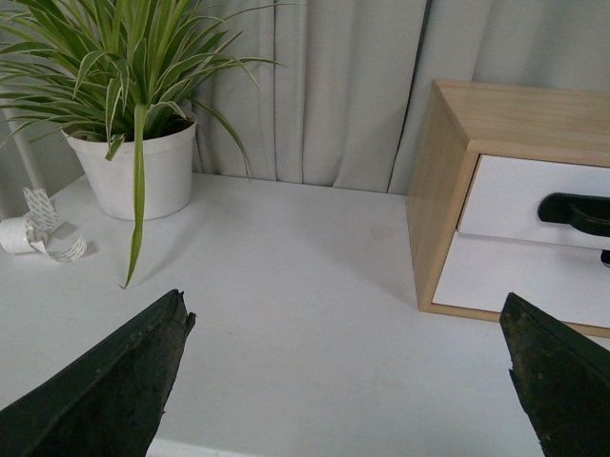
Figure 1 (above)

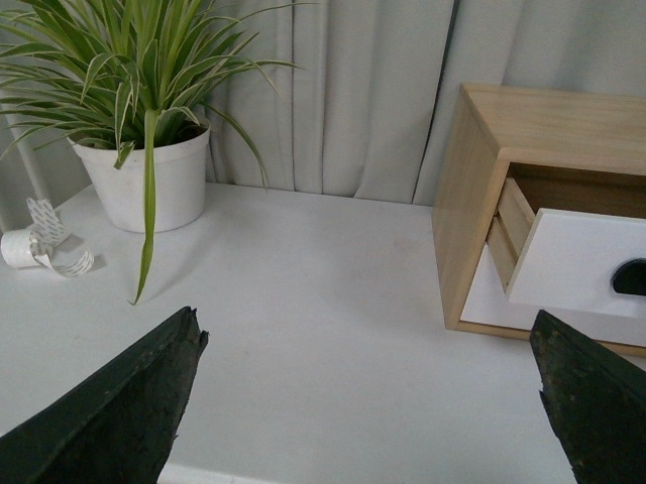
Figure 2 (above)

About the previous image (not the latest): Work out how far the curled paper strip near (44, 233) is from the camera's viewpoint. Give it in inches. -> 20.1 in.
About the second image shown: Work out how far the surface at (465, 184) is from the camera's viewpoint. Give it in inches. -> 17.2 in.
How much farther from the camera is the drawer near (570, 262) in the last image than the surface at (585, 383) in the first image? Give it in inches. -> 8.0 in.
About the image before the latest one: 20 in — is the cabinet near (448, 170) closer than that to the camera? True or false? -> True.
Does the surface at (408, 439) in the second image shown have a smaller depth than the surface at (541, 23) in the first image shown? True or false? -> True.
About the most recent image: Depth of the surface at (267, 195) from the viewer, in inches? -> 27.1 in.
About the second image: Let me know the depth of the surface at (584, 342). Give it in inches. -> 3.3 in.
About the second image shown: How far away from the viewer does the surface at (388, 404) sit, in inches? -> 14.2 in.
